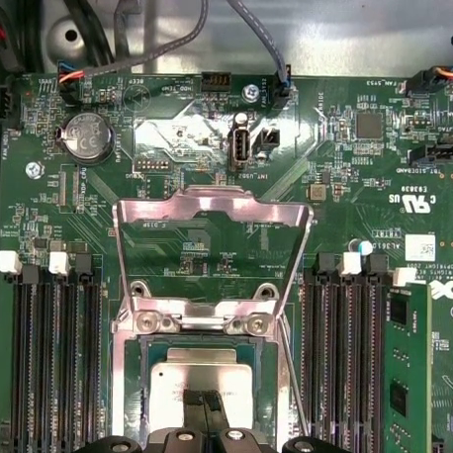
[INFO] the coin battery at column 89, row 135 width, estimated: 22 millimeters.
